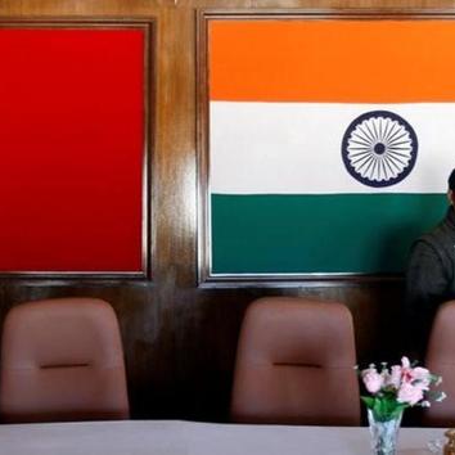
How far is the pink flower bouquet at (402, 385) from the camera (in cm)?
181.9
